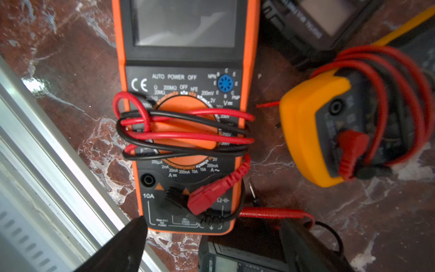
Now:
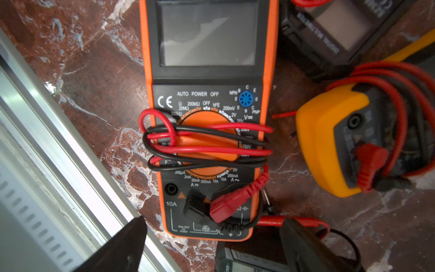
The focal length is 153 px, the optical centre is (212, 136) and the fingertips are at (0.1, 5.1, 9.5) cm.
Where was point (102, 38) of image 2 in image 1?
[77, 20]
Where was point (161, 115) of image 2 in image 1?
[135, 98]
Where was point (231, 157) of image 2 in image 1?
[209, 145]
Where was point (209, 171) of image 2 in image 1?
[188, 161]
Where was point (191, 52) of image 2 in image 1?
[167, 31]
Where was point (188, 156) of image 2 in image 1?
[164, 143]
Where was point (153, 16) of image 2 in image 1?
out of view
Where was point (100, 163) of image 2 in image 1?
[77, 156]
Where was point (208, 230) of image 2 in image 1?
[188, 224]
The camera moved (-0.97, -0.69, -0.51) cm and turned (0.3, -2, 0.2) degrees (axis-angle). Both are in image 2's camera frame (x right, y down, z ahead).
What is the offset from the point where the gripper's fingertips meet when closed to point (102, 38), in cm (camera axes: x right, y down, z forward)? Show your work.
In image 1: (77, 20)
Lens distortion: small
Without the rotation = (77, 20) rotated by (-0.3, 2, -0.2) degrees = (86, 25)
Shift in x = 86 − 102 = -16 px
Pixels from centre = 86 − 212 = -126 px
Depth = (focal length × move right − pixels from centre × move ahead) ÷ shift = (153 × (-0.97) − (-126) × (-0.51)) ÷ (-16) = (-148.41 − 64.26) ÷ (-16) = -212.67 ÷ (-16) = 13.3 cm
Right of the camera ≈ -9.6 cm
Down from the camera ≈ -8.0 cm
Offset = (right, down, depth) − fingertips = (-9.6, -8.0, 13.3) − (0.1, 5.1, 9.5) = (-9.7, -13.1, 3.8) cm
Would the fingertips close on that exact spot? no
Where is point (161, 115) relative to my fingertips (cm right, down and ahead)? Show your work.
In image 1: (135, 98)
Lens distortion: small
Without the rotation = (135, 98) rotated by (-0.3, 2, -0.2) degrees = (142, 100)
Shift in x = 142 − 161 = -19 px
Pixels from centre = 142 − 212 = -70 px
Depth = (focal length × move right − pixels from centre × move ahead) ÷ shift = (153 × (-0.97) − (-70) × (-0.51)) ÷ (-19) = (-148.41 − 35.7) ÷ (-19) = -184.11 ÷ (-19) = 9.7 cm
Right of the camera = (x − centre x) × depth ÷ focal length = (161 − 212) × 9.7 ÷ 153 = -3.2 cm
Down from the camera = (y − centre y) × depth ÷ focal length = (115 − 136) × 9.7 ÷ 153 = -1.3 cm
Offset = (right, down, depth) − fingertips = (-3.2, -1.3, 9.7) − (0.1, 5.1, 9.5) = (-3.3, -6.4, 0.2) cm
Would the fingertips close on that exact spot? no
